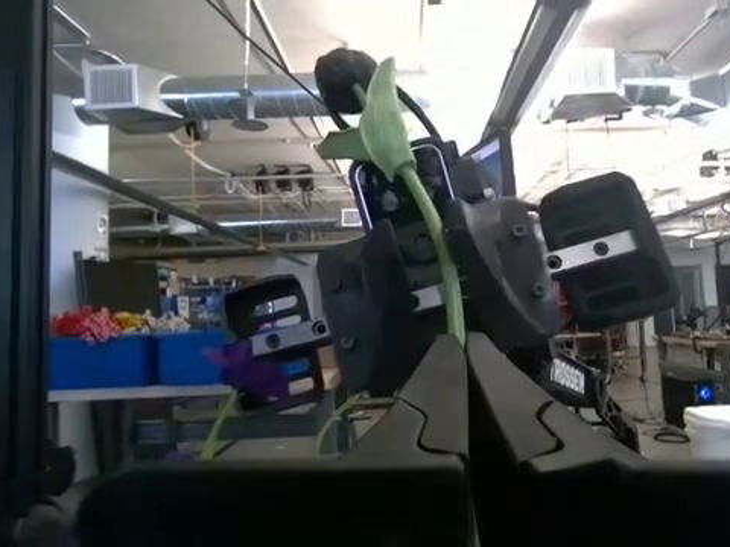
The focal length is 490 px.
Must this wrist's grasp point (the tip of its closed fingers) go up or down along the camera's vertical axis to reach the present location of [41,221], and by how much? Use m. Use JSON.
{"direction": "up", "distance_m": 0.057}

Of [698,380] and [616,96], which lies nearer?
[616,96]

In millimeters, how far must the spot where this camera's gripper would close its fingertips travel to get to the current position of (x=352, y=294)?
90

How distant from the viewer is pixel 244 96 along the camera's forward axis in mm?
3178

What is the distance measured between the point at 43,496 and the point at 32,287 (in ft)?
0.485

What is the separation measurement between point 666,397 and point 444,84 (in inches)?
132.56

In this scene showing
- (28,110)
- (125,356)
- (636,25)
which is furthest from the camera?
(636,25)

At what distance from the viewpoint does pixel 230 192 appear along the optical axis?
485.5 centimetres

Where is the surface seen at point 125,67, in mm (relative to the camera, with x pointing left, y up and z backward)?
(1495, 1296, -3236)

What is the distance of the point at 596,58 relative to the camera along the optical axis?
120.76 inches

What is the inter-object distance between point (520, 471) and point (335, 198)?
4953 millimetres

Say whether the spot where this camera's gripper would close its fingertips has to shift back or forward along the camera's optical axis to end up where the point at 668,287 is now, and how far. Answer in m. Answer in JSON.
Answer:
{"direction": "forward", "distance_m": 0.084}

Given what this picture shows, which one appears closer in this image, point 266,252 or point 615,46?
point 615,46

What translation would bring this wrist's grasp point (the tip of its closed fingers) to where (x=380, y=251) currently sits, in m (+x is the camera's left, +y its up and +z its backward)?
(0.015, 0.027, -0.078)

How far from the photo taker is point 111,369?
6.339 feet

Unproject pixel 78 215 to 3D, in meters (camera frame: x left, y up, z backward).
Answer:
(2.094, 0.430, -3.818)

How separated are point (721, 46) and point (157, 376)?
13.247 feet

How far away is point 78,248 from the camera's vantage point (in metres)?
3.785

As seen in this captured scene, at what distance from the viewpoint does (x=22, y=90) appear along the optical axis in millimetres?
370

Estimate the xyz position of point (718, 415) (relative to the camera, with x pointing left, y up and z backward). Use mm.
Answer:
(-1938, -782, -2479)

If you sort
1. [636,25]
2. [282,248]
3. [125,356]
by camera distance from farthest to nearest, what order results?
[282,248] → [636,25] → [125,356]

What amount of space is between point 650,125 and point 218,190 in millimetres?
3976

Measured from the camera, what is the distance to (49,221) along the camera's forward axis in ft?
1.268

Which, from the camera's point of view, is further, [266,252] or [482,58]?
[266,252]

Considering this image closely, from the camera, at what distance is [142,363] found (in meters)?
1.925

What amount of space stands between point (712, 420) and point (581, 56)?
2.351m

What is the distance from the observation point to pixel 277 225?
4.936 metres
